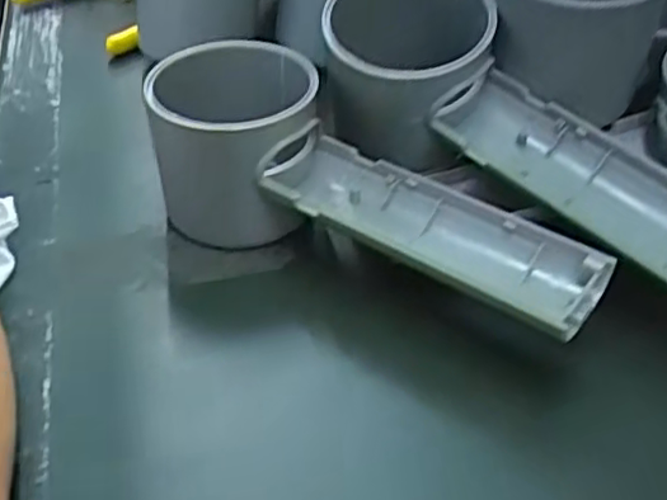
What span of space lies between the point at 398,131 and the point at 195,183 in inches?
2.76

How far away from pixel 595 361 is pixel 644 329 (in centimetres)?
1.8

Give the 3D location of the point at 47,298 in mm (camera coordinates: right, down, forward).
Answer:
(-93, 16, 248)

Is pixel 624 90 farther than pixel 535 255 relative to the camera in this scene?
Yes

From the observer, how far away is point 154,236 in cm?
27.4

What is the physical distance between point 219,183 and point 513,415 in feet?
0.41

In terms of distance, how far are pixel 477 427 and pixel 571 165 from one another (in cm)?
9.2

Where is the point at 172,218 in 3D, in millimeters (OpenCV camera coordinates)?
(-57, -11, 274)

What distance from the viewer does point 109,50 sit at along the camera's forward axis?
366 millimetres

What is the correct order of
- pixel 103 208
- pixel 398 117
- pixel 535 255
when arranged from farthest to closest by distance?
pixel 103 208 → pixel 398 117 → pixel 535 255

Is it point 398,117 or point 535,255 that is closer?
point 535,255

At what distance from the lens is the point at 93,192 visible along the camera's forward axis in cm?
30.1

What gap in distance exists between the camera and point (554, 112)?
0.26 meters

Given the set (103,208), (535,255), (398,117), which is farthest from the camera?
(103,208)

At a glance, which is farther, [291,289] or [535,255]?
[291,289]

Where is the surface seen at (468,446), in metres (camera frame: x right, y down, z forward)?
(0.046, 0.066, 0.266)

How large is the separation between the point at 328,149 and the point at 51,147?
0.383 ft

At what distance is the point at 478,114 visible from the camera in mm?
269

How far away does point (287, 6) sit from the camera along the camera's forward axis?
35.5 centimetres

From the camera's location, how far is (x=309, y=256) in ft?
0.88

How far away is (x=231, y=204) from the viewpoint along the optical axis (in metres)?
0.26

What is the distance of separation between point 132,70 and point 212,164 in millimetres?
138

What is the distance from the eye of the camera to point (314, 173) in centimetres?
25.9
